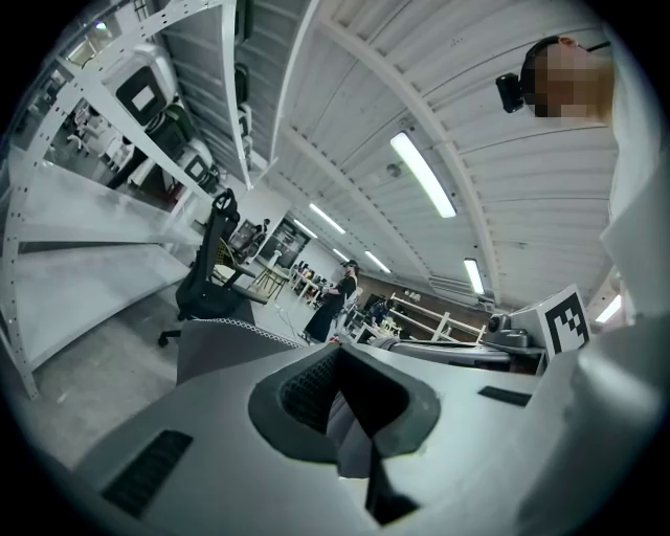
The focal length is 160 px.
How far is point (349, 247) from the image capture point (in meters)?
4.70

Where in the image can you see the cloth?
(354, 439)

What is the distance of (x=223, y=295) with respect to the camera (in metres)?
1.10

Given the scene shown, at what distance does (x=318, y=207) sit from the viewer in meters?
3.99

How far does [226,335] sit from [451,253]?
3.76m

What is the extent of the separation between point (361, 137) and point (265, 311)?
309.9 centimetres

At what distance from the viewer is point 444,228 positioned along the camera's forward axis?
2479mm

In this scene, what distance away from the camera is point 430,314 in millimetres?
3850

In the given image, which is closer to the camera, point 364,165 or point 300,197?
point 364,165

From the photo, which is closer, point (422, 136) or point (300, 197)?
point (422, 136)

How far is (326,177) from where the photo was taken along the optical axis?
316.6 cm

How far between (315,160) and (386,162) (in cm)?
132.7

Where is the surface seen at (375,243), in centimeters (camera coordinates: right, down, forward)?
(113.7, -70.7, 467.4)

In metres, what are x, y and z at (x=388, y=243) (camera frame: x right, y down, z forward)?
(1.410, -0.644, 4.212)

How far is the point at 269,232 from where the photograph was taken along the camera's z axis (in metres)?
4.81

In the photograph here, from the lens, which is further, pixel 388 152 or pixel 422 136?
pixel 388 152

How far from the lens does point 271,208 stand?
4705mm

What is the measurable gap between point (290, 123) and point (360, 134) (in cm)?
140.9
